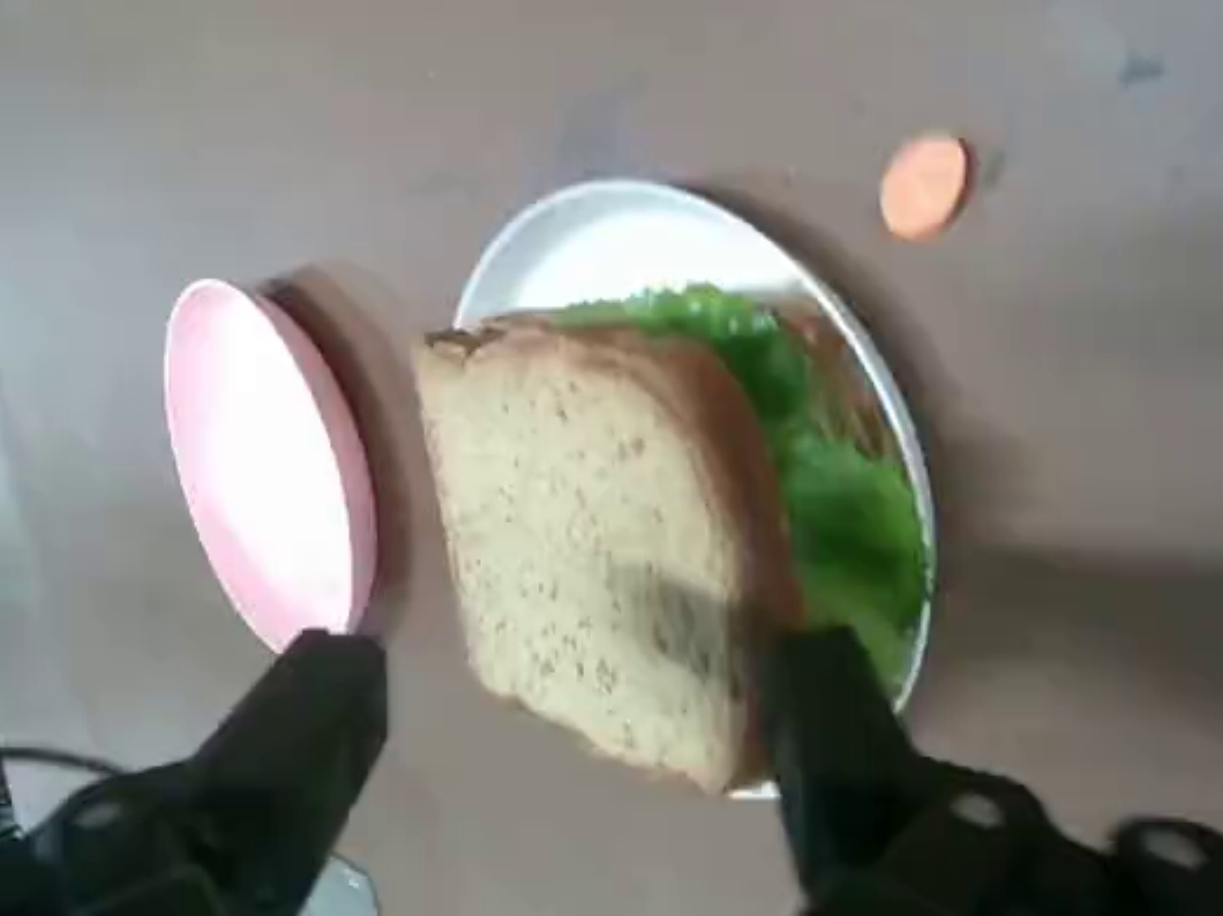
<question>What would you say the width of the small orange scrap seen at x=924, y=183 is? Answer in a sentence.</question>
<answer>Side to side, the width of the small orange scrap seen at x=924, y=183 is about 0.8 inches.</answer>
